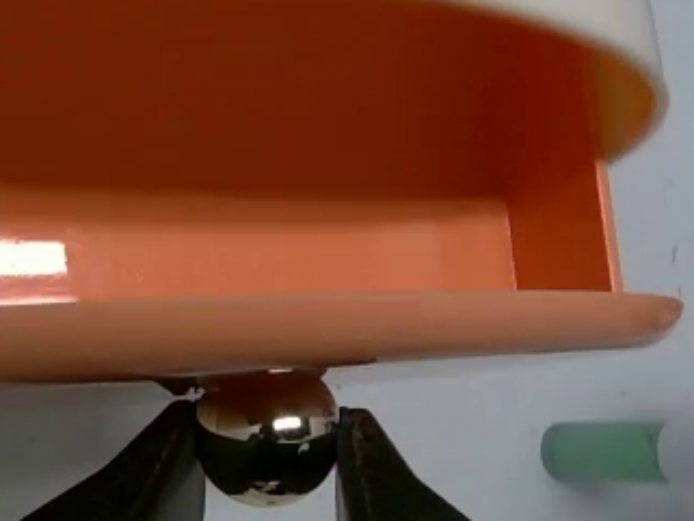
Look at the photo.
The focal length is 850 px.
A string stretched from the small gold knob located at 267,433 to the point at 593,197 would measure 100 millimeters.
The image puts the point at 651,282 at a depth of 539 millimeters.
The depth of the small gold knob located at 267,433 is 128 millimeters.
